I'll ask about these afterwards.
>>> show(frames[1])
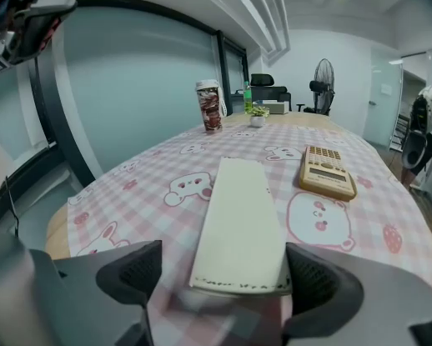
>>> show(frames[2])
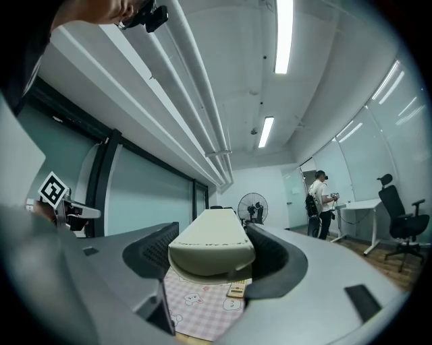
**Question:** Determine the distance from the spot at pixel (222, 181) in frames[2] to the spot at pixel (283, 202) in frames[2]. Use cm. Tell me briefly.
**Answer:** Straight line: 223.1 centimetres.

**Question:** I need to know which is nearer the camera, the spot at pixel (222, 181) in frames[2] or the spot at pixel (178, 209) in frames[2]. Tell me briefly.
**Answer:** Looks like the spot at pixel (178, 209) in frames[2].

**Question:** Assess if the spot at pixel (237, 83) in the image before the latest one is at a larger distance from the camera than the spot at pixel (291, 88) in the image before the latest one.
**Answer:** No.

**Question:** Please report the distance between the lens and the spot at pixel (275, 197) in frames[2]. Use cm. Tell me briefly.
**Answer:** That's 316.8 centimetres.

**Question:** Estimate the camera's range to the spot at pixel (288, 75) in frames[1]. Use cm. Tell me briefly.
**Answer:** About 211.5 centimetres.

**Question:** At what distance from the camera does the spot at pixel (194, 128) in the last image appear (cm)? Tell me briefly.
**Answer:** 99.6 centimetres.

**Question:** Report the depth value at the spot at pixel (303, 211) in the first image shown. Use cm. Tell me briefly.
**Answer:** Roughly 11.7 centimetres.

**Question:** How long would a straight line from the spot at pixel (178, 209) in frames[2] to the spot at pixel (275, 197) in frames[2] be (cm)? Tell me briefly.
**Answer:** About 312.4 centimetres, straight-line.

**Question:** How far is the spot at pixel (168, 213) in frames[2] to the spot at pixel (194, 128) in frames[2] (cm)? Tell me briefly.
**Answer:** It's about 116.1 centimetres.

